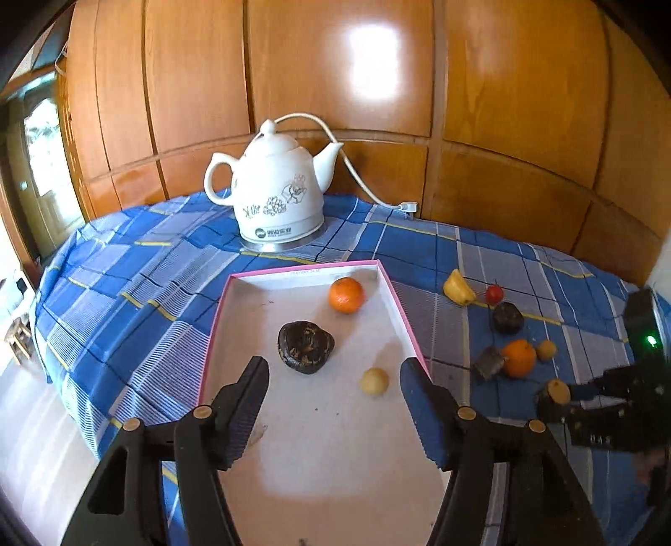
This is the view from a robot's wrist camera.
If you pan a magnifier upward starting at the photo's bottom edge, which of the dark round fruit at 306,345 or the kettle at 278,185 does it pass over first?
Answer:
the dark round fruit
Suppose a radar at the camera lens pinged once. Would the echo off the dark round fruit at 306,345 arrive after the echo off the kettle at 278,185?
Answer:
no
